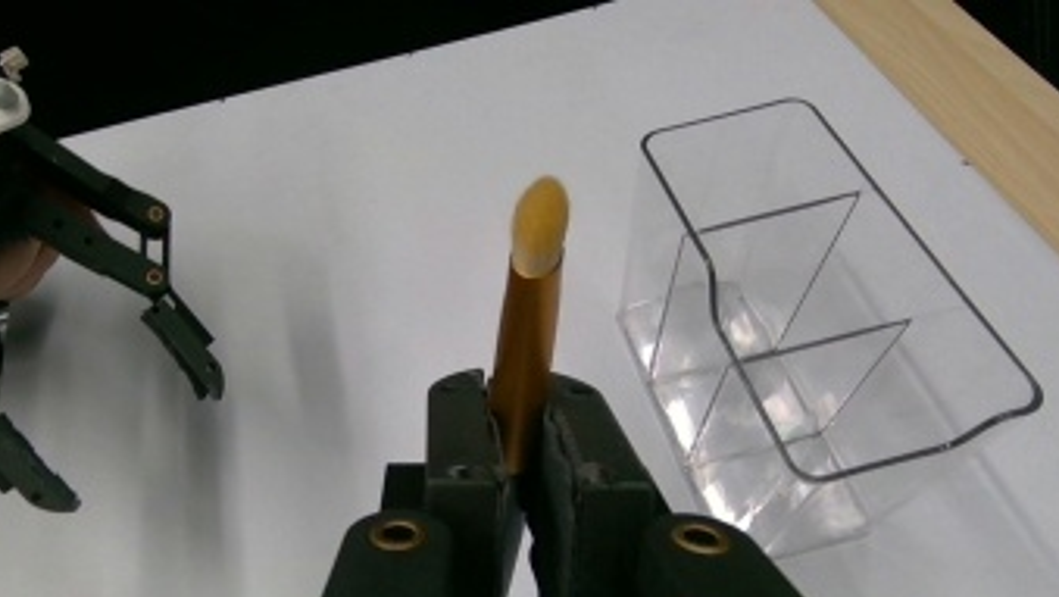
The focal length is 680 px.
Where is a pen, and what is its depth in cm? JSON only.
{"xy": [526, 320], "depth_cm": 8.6}
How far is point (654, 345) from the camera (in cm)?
27.8
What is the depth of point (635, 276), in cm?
28.0
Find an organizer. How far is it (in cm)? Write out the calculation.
Position in the image: (820, 295)
Opposite edges: (655, 402), (908, 225)
Apparent size = √((908 - 655)² + (402 - 225)²) = 309 px
Real size ≈ 11.5 cm
Depth = focal length × real size / apparent size = 680 × 11.5 / 309 = 25.3 cm
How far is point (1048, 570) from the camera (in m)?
0.243
